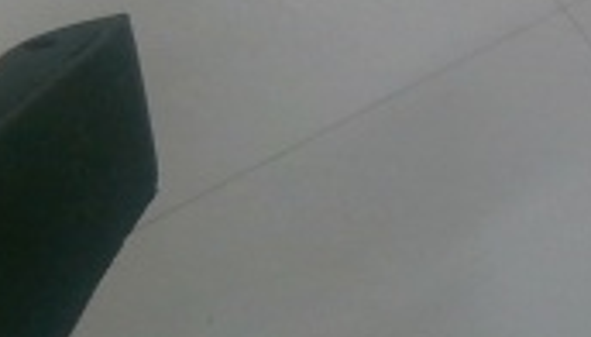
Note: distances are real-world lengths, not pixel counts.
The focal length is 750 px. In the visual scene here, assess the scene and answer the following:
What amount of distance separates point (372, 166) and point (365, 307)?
1.51 inches

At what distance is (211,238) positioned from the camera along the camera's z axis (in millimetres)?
198

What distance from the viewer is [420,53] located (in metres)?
0.220

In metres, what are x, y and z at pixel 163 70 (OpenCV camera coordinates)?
(-0.035, -0.027, 0.216)

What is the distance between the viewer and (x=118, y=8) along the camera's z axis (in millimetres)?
223

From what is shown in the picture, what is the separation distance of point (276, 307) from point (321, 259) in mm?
16

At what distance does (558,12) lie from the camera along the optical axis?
226 mm

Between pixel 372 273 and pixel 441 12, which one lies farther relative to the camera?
pixel 441 12

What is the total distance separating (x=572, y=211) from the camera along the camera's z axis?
0.201 m

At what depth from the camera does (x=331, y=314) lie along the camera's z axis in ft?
0.625

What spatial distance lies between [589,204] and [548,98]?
0.115ft

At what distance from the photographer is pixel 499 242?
198 mm

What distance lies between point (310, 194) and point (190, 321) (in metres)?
0.043

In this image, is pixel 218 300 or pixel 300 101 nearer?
pixel 218 300

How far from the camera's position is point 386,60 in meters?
0.218

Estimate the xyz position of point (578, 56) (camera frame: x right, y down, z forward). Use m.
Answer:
(0.088, -0.035, 0.220)

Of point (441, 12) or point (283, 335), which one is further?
point (441, 12)

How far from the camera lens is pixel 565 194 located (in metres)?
0.203

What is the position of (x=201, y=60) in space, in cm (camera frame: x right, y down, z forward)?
(-2.5, -3.1, 21.7)

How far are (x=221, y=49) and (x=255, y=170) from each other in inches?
1.50

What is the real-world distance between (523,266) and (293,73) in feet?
0.275
